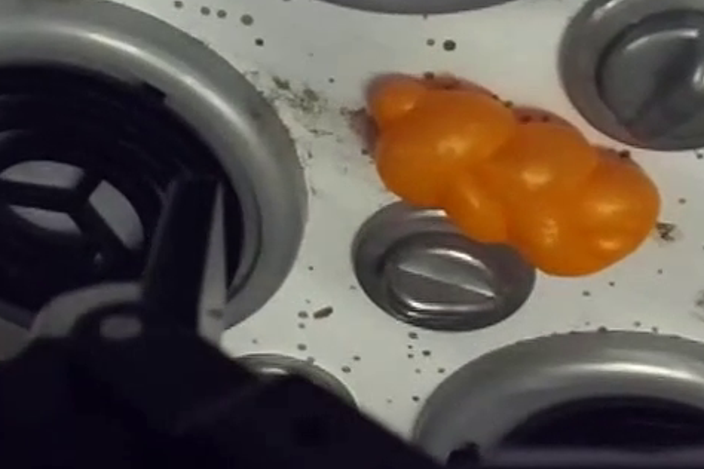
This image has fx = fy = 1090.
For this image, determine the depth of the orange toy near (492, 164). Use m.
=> roughly 0.273 m
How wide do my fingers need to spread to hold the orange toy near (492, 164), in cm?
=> roughly 3.6 cm
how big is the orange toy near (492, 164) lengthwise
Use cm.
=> roughly 7.8 cm
